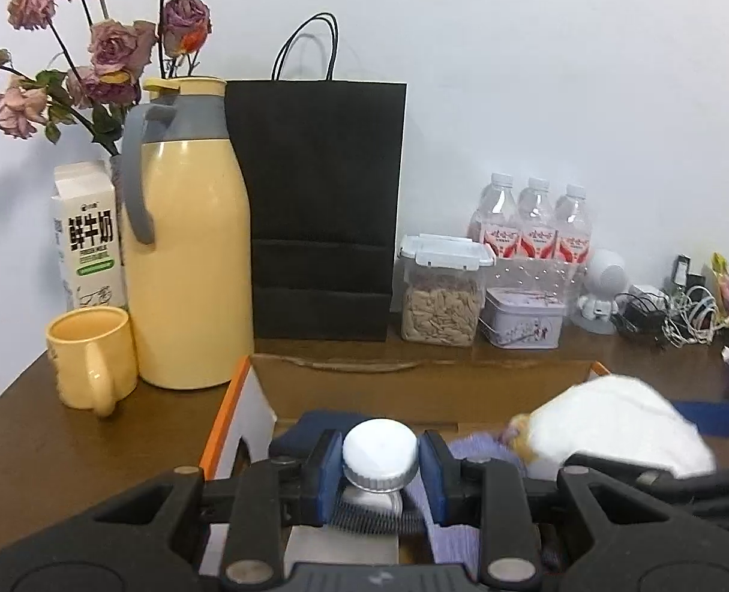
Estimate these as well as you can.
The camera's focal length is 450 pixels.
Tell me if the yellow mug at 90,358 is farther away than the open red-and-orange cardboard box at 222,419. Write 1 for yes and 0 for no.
1

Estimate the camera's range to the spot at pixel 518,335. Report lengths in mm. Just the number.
579

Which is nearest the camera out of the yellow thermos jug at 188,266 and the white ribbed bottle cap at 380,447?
white ribbed bottle cap

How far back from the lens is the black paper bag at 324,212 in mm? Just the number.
539

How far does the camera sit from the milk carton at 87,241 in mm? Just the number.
460

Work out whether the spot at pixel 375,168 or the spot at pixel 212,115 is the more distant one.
spot at pixel 375,168

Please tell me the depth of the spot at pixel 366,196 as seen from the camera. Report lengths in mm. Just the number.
532

